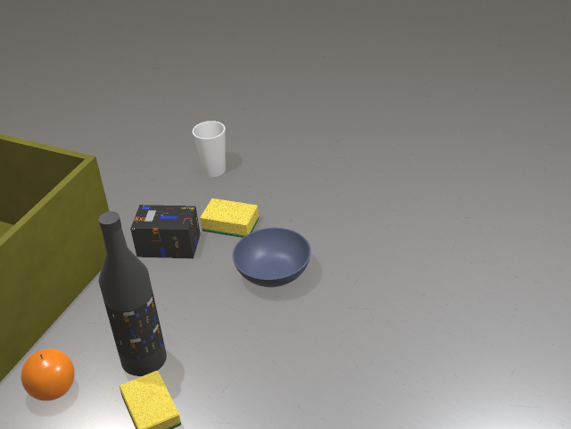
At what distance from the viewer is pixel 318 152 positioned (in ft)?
6.032

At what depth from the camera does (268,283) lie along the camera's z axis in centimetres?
146.8

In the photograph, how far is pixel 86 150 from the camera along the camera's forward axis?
6.240 ft

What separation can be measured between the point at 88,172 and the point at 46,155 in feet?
0.337

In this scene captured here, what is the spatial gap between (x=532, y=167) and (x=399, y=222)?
33.1 centimetres

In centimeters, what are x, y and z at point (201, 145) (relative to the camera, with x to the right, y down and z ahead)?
(-17.4, -14.3, 173.6)

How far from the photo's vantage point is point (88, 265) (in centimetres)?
153.9

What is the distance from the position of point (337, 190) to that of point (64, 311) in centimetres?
59.3

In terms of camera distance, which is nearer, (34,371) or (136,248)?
(34,371)

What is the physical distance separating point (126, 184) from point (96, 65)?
56.1 cm

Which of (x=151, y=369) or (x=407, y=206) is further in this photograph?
(x=407, y=206)

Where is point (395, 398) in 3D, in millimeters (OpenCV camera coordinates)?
(171, 284, 1303)

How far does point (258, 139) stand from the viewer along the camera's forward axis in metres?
1.892

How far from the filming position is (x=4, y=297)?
1342 millimetres

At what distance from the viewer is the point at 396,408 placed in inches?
50.67

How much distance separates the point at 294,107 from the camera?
6.528ft

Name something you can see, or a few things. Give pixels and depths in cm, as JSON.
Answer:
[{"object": "cup", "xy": [211, 147], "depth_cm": 173.4}, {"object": "bottle", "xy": [129, 303], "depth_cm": 126.9}]

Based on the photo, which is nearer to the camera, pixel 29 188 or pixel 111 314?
pixel 111 314
